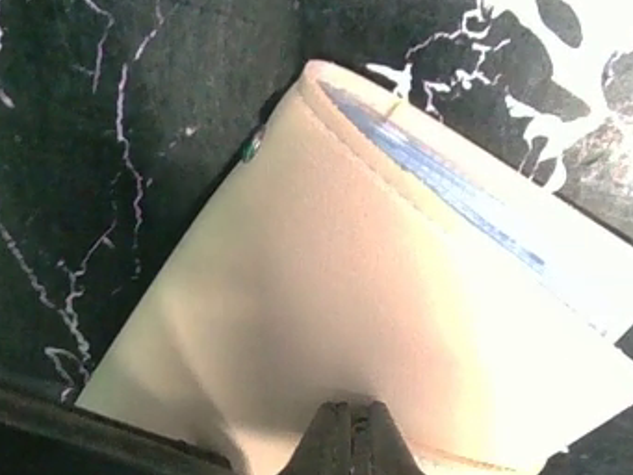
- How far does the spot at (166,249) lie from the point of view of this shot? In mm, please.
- Maybe 157mm.
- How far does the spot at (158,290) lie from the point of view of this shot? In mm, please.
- Maybe 151mm.
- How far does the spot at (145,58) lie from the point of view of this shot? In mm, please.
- Maybe 141mm.
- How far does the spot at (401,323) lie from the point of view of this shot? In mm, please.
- Maybe 138mm.
